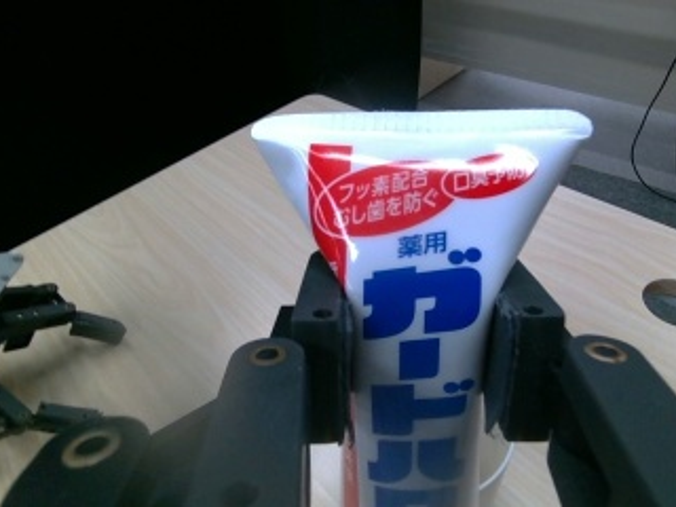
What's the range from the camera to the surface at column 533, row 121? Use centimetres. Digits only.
7.7

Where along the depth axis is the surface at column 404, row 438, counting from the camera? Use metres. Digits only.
0.092

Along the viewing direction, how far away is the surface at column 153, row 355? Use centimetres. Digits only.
39.2

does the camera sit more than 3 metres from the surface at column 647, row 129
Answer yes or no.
no

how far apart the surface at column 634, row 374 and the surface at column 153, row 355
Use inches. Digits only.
15.3

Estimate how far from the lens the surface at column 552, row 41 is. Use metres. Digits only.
1.363

